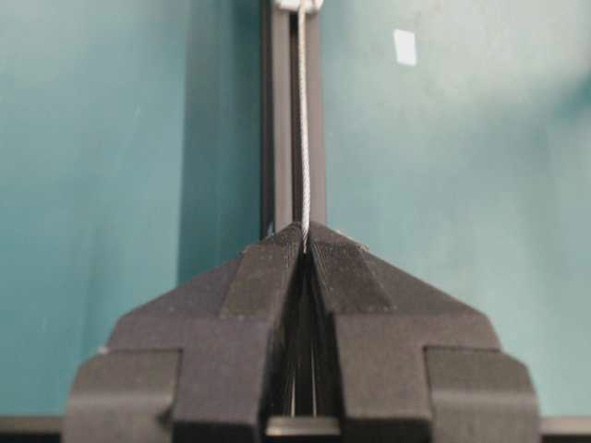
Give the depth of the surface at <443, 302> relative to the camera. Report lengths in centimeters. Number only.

7.7

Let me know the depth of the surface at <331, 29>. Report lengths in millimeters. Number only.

280

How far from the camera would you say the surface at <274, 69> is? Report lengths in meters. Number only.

0.215

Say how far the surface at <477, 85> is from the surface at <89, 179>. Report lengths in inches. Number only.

7.7

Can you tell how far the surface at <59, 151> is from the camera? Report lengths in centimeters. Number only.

22.1

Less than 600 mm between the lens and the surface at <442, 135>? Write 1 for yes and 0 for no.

1

